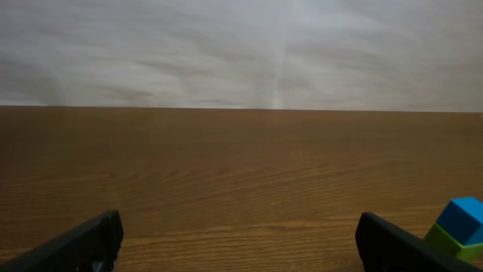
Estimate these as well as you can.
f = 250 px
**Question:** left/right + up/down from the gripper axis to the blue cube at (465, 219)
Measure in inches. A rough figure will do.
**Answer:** 8 inches to the right, then 3 inches down

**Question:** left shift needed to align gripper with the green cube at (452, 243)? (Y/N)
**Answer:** N

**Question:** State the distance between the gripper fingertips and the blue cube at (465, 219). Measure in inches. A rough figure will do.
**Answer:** ~9 inches

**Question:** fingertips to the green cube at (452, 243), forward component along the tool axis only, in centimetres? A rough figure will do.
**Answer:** ~9 centimetres

